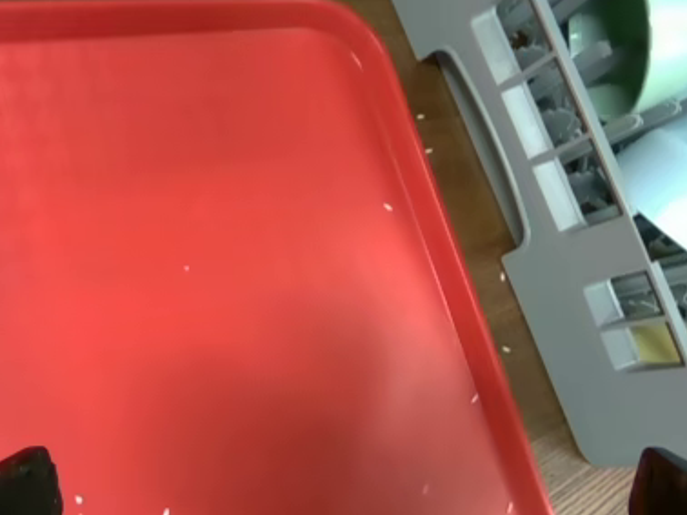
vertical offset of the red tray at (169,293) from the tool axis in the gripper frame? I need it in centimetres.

7.1 centimeters down

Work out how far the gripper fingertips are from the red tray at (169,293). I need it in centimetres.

22.5 centimeters

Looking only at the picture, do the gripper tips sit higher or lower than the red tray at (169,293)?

lower

